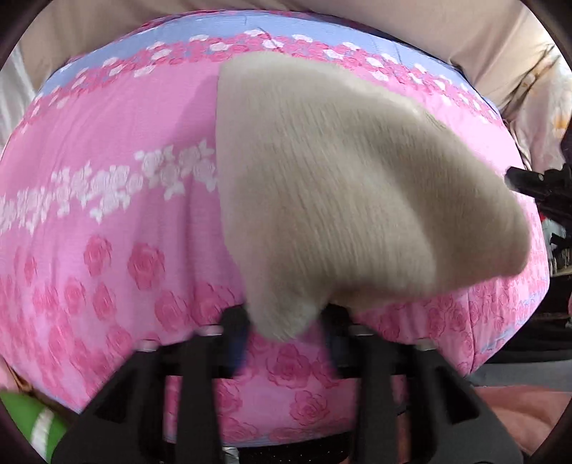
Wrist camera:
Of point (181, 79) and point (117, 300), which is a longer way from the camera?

Point (181, 79) sits farther back.

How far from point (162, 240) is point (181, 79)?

About 21.6 centimetres apart.

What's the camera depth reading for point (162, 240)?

I'd estimate 15.4 centimetres.

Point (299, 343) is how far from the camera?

Roughly 14.8 centimetres.

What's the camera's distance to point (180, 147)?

Roughly 18.0 centimetres from the viewpoint.

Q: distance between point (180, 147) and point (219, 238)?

Looks like 10.1 centimetres.

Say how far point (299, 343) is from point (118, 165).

Just about 23.2 centimetres.

